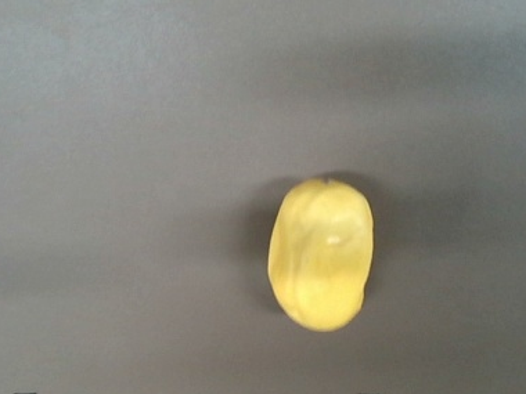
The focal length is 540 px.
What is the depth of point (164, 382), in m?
0.376
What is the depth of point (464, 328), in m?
0.350
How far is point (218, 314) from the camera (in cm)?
35.8
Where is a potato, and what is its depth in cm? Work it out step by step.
Location: (320, 252)
Opposite edges: (306, 327), (335, 178)
Span in the image = sqrt((335 - 306)**2 + (327 - 178)**2) = 152 px
True span ~ 8.7 cm
Distance from the camera = focal length * true span / span in the image = 540 * 8.7 / 152 = 30.9 cm
